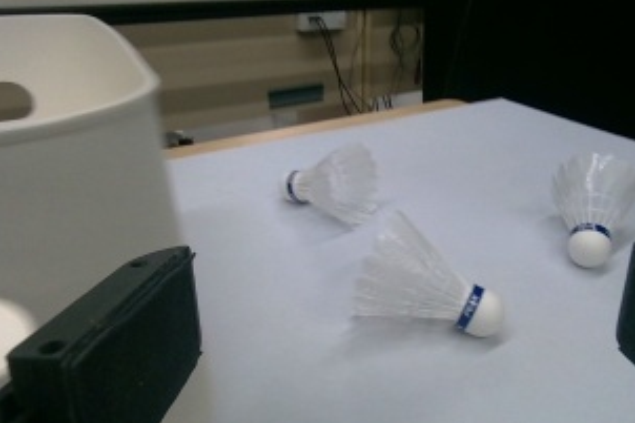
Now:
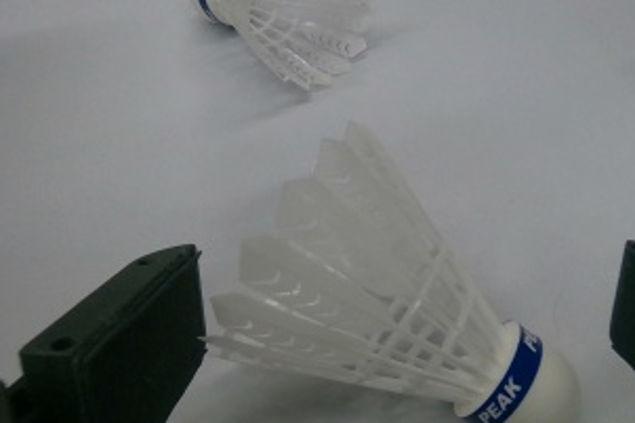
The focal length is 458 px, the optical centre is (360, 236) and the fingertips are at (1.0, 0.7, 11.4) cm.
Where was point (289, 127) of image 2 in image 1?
[345, 241]
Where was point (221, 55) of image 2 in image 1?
[299, 214]
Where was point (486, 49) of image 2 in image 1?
[438, 205]
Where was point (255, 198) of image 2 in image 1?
[337, 270]
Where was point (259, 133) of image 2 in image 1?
[331, 245]
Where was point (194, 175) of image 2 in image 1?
[303, 263]
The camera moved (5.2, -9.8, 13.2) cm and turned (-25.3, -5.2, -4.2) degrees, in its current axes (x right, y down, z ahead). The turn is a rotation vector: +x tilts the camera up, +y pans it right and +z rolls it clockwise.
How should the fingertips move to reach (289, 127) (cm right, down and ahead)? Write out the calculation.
In image 1: (345, 241)
Lens distortion: small
Corrected for the turn = (345, 241) rotated by (25.3, 5.2, 4.2) degrees = (396, 26)
Disparity in x = 396 − 289 = 107 px
Pixels from centre = 396 − 360 = 36 px
Depth = (focal length × move right − pixels from centre × move ahead) / disparity = (458 × 5.2 − 36 × 13.2) / 107 = (2381.6 − 475.2) / 107 = 1906.4 / 107 = 17.8 cm
Right of the camera = (x − centre x) × depth / focal length = (289 − 360) × 17.8 / 458 = -2.8 cm
Down from the camera = (y − centre y) × depth / focal length = (127 − 236) × 17.8 / 458 = -4.2 cm
From the fingertips = (right, down, depth) − fingertips = (-2.8, -4.2, 17.8) − (1.0, 0.7, 11.4) = (-3.8, -4.9, 6.4) cm
If I closed now, would that point be between the fingertips? no
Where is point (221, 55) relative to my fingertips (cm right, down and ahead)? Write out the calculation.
In image 1: (299, 214)
Lens distortion: small
Corrected for the turn = (299, 214) rotated by (25.3, 5.2, 4.2) degrees = (346, -10)
Disparity in x = 346 − 221 = 125 px
Pixels from centre = 346 − 360 = -14 px
Depth = (focal length × move right − pixels from centre × move ahead) / disparity = (458 × 5.2 − (-14) × 13.2) / 125 = (2381.6 − (-184.8)) / 125 = 2566.4 / 125 = 20.5 cm
Right of the camera = (x − centre x) × depth / focal length = (221 − 360) × 20.5 / 458 = -6.2 cm
Down from the camera = (y − centre y) × depth / focal length = (55 − 236) × 20.5 / 458 = -8.1 cm
From the fingertips = (right, down, depth) − fingertips = (-6.2, -8.1, 20.5) − (1.0, 0.7, 11.4) = (-7.2, -8.8, 9.1) cm
If I closed now, would that point be between the fingertips? no
